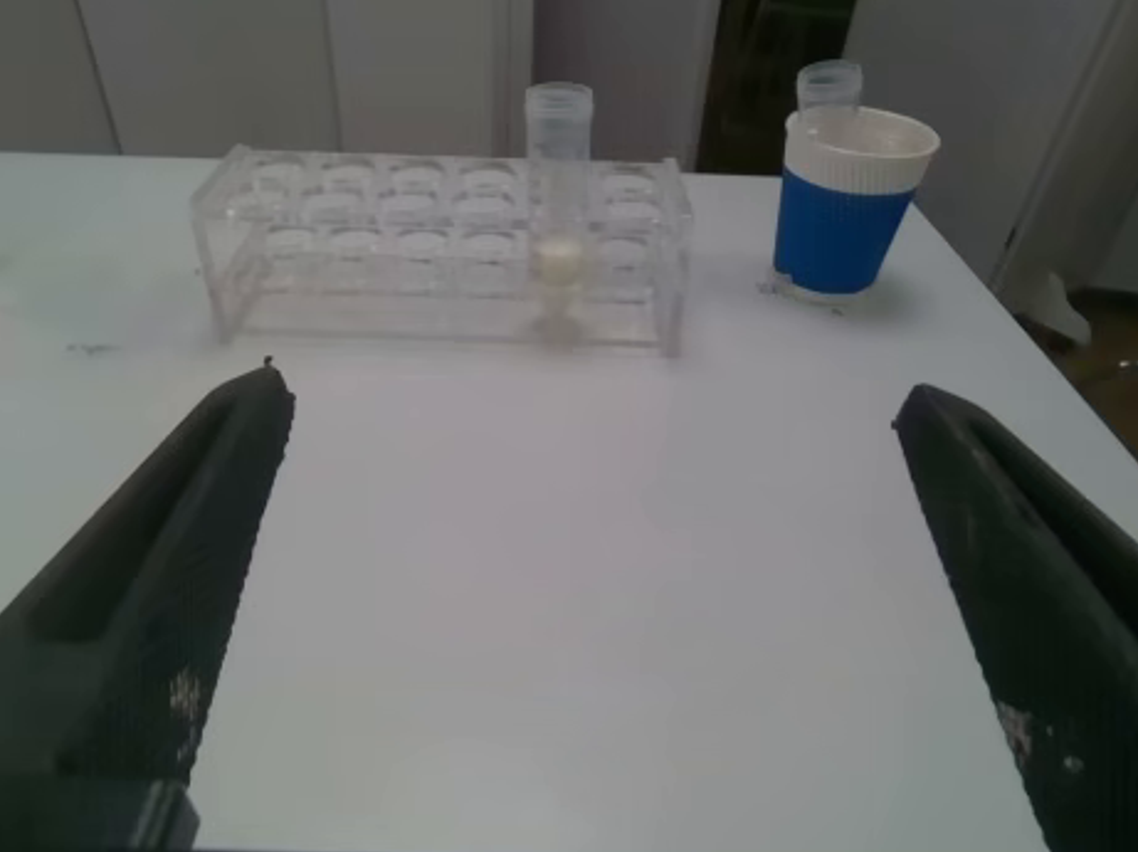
- How wide does the hand have to open to take the blue paper cup? No need to be exact.
- approx. 6 cm
- Could you tell me how long the blue paper cup is in the real world? No need to be exact.
- approx. 10 cm
- how far away is the blue paper cup from the camera in this shot
No need to be exact.
- approx. 41 cm
